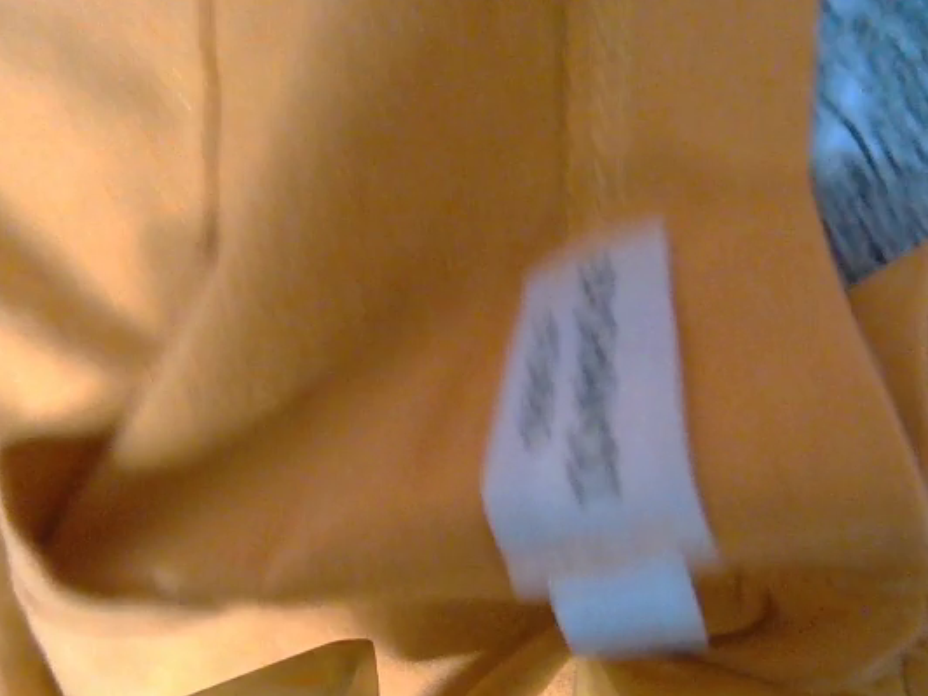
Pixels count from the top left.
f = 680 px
Input: For someone being photographed and looking back at this camera, is the orange-yellow cloth seen at (229, 234) on their right or left?
Output: Right.
Input: If you covered the half of the photo that doesn't show the part of the orange-yellow cloth seen at (229, 234), which half would stay visible, left or right?
Output: Left.
